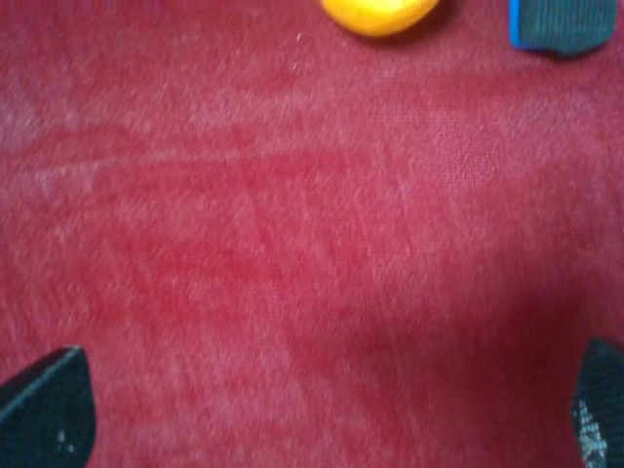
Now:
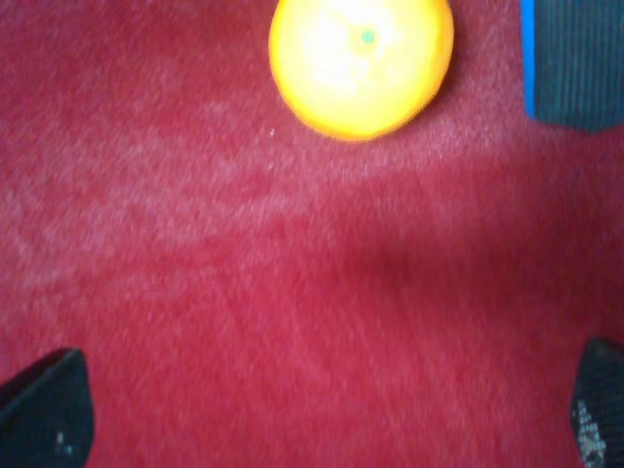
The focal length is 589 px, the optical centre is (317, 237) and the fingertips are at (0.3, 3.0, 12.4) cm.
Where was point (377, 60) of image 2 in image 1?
out of view
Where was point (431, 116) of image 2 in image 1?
[432, 38]
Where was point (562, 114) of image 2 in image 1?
[540, 34]
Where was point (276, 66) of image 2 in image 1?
out of view
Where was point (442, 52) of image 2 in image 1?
out of view
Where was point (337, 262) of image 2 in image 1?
[345, 156]
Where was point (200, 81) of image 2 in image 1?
out of view
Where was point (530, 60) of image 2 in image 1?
out of view
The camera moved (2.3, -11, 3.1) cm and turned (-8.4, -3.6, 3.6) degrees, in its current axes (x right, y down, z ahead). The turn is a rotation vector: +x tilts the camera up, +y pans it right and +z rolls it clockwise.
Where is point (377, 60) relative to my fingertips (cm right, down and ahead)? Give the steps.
In image 1: out of view, so can't triangulate
Depth: about 21.6 cm
Right of the camera = (x - centre x) * depth / focal length = (377 - 317) * 21.6 / 589 = 2.2 cm
Down from the camera = (y - centre y) * depth / focal length = (60 - 237) * 21.6 / 589 = -6.5 cm
Offset = (right, down, depth) - fingertips = (2.2, -6.5, 21.6) - (0.3, 3.0, 12.4) = (1.9, -9.5, 9.2) cm
If I closed now, would that point be between the fingertips? no
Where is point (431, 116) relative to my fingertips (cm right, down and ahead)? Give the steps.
In image 1: (432, 38)
Lens distortion: small
Corrected for the turn = (432, 38) rotated by (8.4, 3.6, -3.6) degrees = (463, -77)
Parallax in y = -77 - 116 = -193 px
Pixels from centre = -77 - 237 = -314 px
Depth = (focal length * move down - pixels from centre * move ahead) / parallax = (589 * (-11) - (-314) * 3.1) / (-193) = (-6479 - (-973.4)) / (-193) = -5505.6 / (-193) = 28.5 cm
Right of the camera = (x - centre x) * depth / focal length = (431 - 317) * 28.5 / 589 = 5.5 cm
Down from the camera = (y - centre y) * depth / focal length = (116 - 237) * 28.5 / 589 = -5.9 cm
Offset = (right, down, depth) - fingertips = (5.5, -5.9, 28.5) - (0.3, 3.0, 12.4) = (5.2, -8.9, 16.1) cm
If I closed now, would that point be between the fingertips? no
